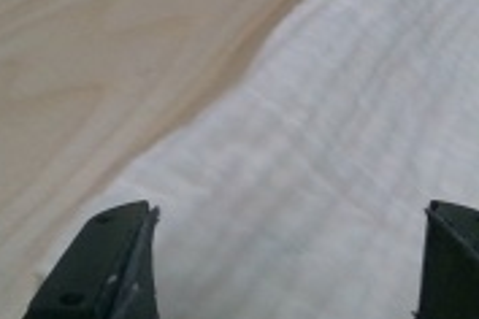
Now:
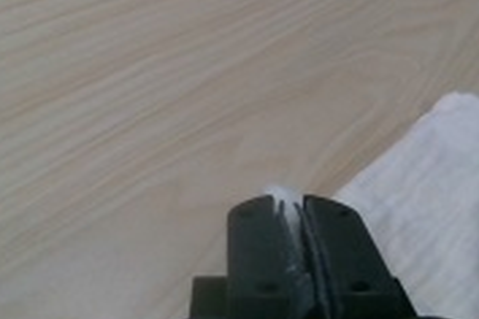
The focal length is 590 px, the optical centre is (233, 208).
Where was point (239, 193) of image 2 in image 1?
[110, 73]
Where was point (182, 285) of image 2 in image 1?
[8, 211]
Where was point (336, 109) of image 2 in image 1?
out of view
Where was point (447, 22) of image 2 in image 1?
out of view
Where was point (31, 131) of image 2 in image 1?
out of view
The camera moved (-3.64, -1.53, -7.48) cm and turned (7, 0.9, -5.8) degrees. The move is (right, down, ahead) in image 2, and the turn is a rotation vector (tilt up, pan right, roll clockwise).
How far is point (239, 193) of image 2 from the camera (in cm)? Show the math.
Match in image 1: (110, 73)
Lens distortion: small
With the camera's turn undone = (110, 73) rotated by (-7, -0.9, 5.8) degrees = (113, 135)
Parallax in x = 113 - 239 = -126 px
Pixels from centre = 113 - 233 = -120 px
Depth = (focal length · move right - pixels from centre · move ahead) / parallax = (590 · (-3.64) - (-120) · (-7.48)) / (-126) = (-2147.6 - 897.6) / (-126) = -3045.2 / (-126) = 24.2 cm
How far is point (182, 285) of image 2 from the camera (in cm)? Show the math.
Match in image 1: (8, 211)
Lens distortion: small
With the camera's turn undone = (8, 211) rotated by (-7, -0.9, 5.8) degrees = (-7, 260)
Parallax in x = -7 - 182 = -189 px
Pixels from centre = -7 - 233 = -240 px
Depth = (focal length · move right - pixels from centre · move ahead) / parallax = (590 · (-3.64) - (-240) · (-7.48)) / (-189) = (-2147.6 - 1795.2) / (-189) = -3942.8 / (-189) = 20.9 cm
